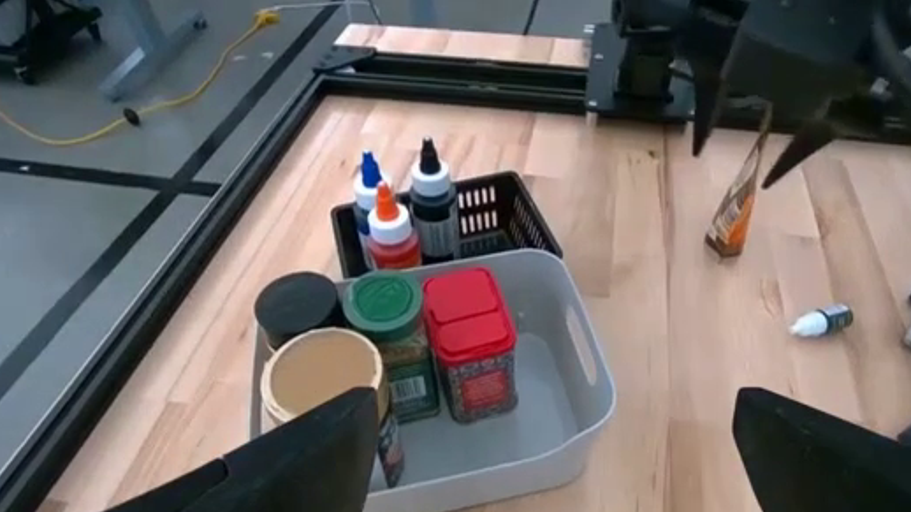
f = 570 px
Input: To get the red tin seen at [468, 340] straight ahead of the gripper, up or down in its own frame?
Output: Move the gripper down.
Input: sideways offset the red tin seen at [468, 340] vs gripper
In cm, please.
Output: Around 3.4 cm to the left.
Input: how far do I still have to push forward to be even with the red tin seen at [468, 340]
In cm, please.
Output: Roughly 20.6 cm.
